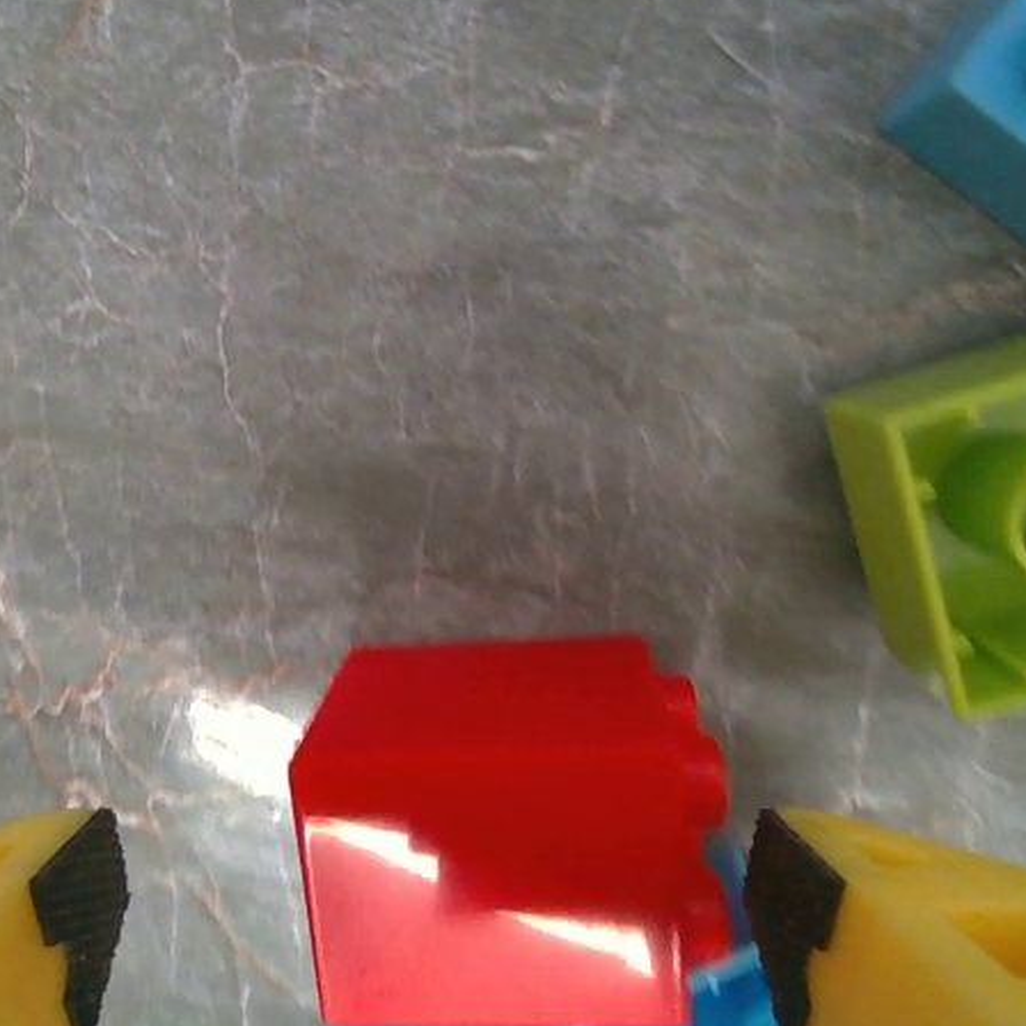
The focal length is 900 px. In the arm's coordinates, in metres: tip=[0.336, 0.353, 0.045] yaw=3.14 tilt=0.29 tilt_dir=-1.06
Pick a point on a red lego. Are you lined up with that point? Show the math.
Red lego: at (491, 807)
Going straight down, the gripper lands at: (434, 849)
Gap right in the picture ≈ 0.006 m
Gap up in the picture ≈ 0.007 m
Picture right, in the arm's axes = (cos(yaw), sin(yaw)) = (cos(3.14), sin(3.14)) = (-1.000, 0.002)
Picture up, in the arm's axes = (-sin(yaw), cos(yaw)) = (-0.002, -1.000)
Move = gap right × picture right + gap up × picture up = 0.006 × (-1.000, 0.002) + 0.007 × (-0.002, -1.000) = (-0.006, -0.007) m
Target = tip + move = (0.336, 0.353) + (-0.006, -0.007) = (0.330, 0.346) m
Distance to move = √((-0.006)² + (-0.007)²) = 0.009 m
Lined up (within 0.02 m)? 0.009 < 0.02, so yes
